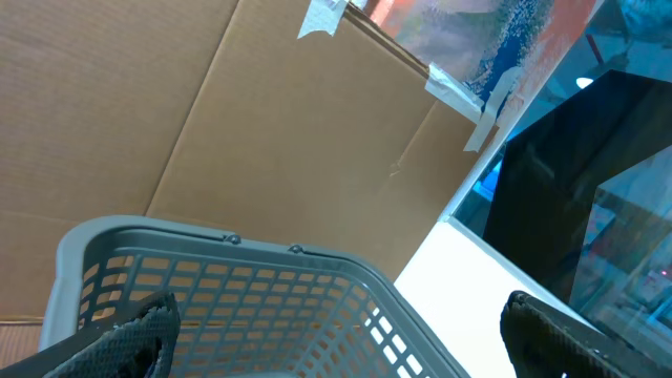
sensor-to-spot at pixel (17, 87) distance ... 12.9in
sensor-to-spot at pixel (206, 324) distance ... 17.5in
sensor-to-spot at pixel (282, 334) distance ... 21.0in
sensor-to-spot at pixel (420, 239) distance ... 31.1in
